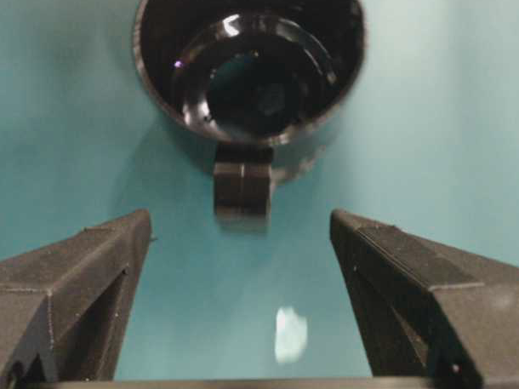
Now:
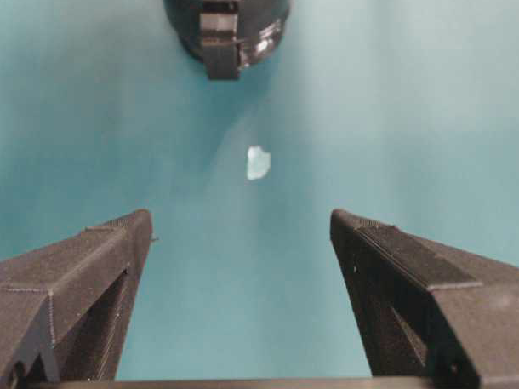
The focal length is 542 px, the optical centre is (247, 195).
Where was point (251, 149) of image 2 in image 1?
[280, 311]
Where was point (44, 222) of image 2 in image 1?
out of view
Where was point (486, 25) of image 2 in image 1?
out of view
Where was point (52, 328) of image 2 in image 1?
on the gripper
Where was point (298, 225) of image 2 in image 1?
out of view
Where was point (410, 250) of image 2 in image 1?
on the gripper
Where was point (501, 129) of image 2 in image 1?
out of view
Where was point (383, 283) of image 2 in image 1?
on the gripper
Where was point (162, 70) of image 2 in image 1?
[157, 185]
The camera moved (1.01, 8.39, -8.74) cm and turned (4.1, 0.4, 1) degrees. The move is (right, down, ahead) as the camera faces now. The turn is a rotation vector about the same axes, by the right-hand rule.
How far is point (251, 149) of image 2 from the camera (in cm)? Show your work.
Same point in image 1: (280, 311)
Lens distortion: small
Corrected for the turn = (280, 311) rotated by (-4.1, -0.4, -1) degrees = (279, 352)
Disparity in y = 352 − 149 = 203 px
Pixels from centre = 352 − 195 = 157 px
Depth = (focal length × move down − pixels from centre × move ahead) / disparity = (542 × 8.39 − 157 × (-8.74)) / 203 = (4547.38 − (-1372.18)) / 203 = 5919.56 / 203 = 29.2 cm
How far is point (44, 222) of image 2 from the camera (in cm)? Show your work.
Same point in image 1: out of view, so can't triangulate
Depth ≈ 28.4 cm
